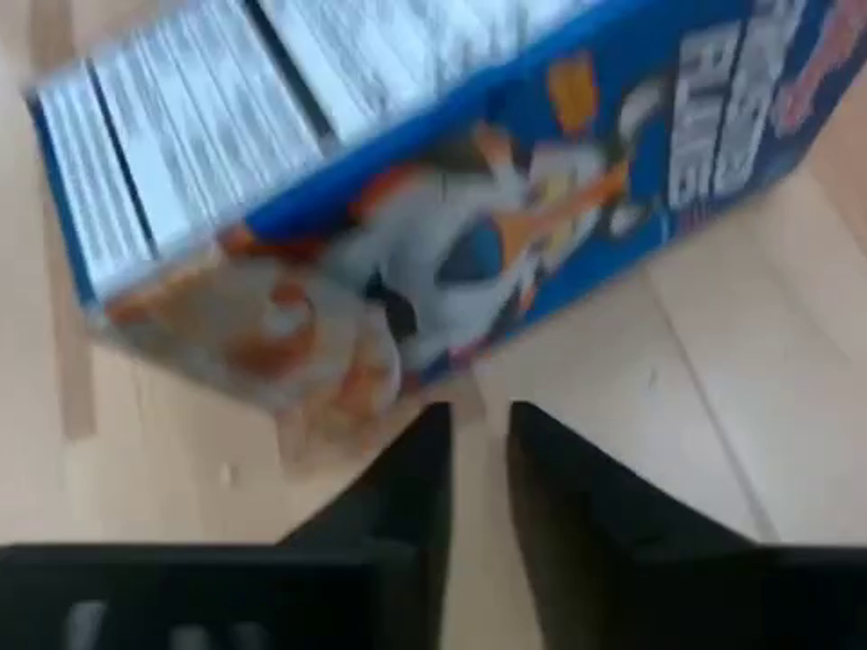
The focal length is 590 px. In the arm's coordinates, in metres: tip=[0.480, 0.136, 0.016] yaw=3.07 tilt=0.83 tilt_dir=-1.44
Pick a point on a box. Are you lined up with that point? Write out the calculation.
Box: at (360, 174)
Spot straight below the gripper: (492, 444)
Gap right in the image ≈ -0.006 m
Gap up in the image ≈ 0.012 m
Image right, in the arm's axes = (cos(yaw), sin(yaw)) = (cos(3.07), sin(3.07)) = (-0.997, 0.072)
Image up, in the arm's axes = (-sin(yaw), cos(yaw)) = (-0.072, -0.997)
Move = gap right * image right + gap up * image up = -0.006 * (-0.997, 0.072) + 0.012 * (-0.072, -0.997) = (0.005, -0.012) m
Goal = tip + move = (0.480, 0.136) + (0.005, -0.012) = (0.485, 0.124) m
Length of the move = sqrt(0.005^2 + (-0.012)^2) = 0.013 m
Lined up (within 0.02 m)? 0.013 < 0.02, so yes
